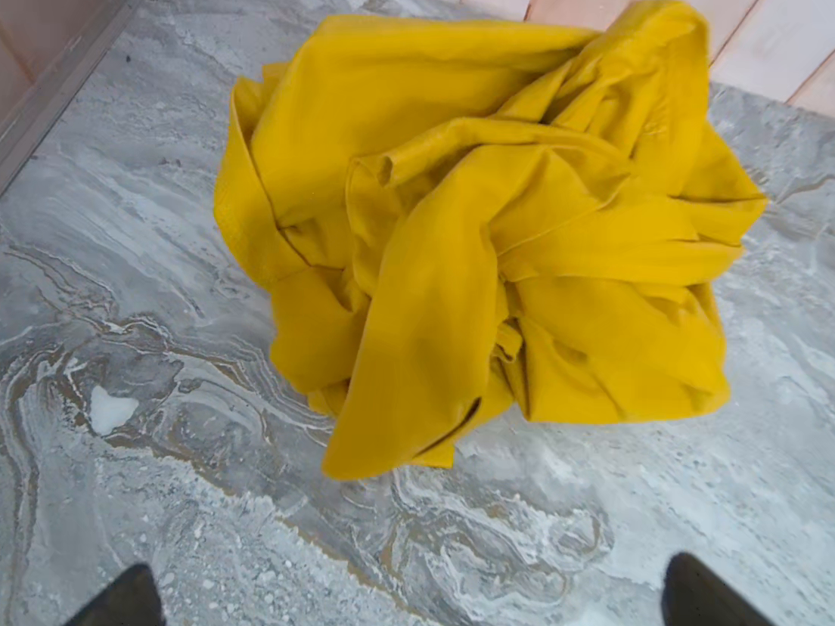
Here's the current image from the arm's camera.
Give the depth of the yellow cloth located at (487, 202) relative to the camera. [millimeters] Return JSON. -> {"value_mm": 196}
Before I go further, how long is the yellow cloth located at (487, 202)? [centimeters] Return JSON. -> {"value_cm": 23.2}
